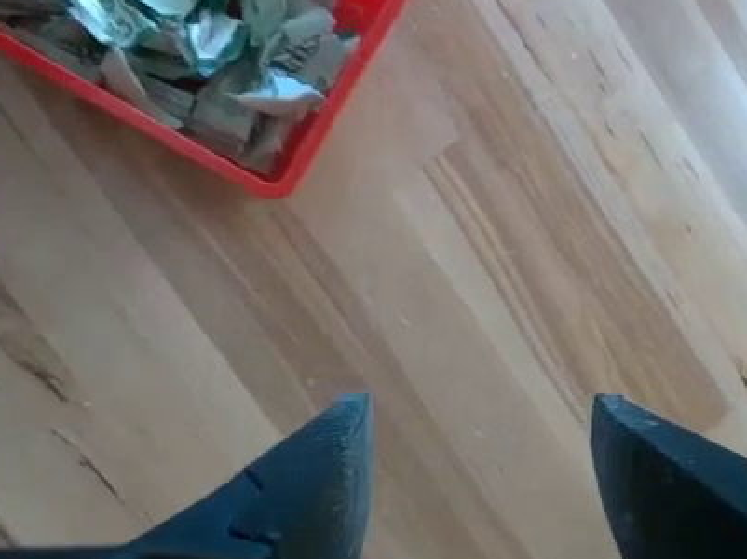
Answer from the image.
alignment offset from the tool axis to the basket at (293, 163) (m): left: 0.054, then up: 0.033
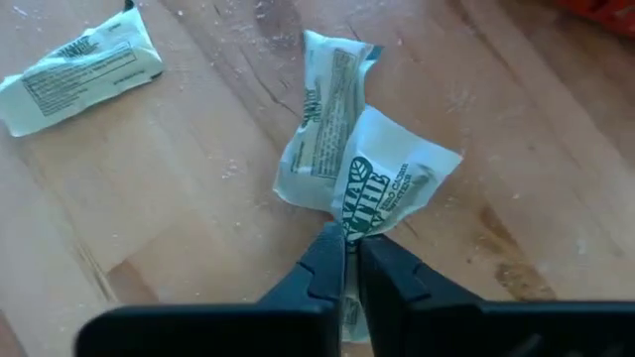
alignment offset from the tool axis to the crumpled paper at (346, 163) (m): left: 0.002, then up: 0.023
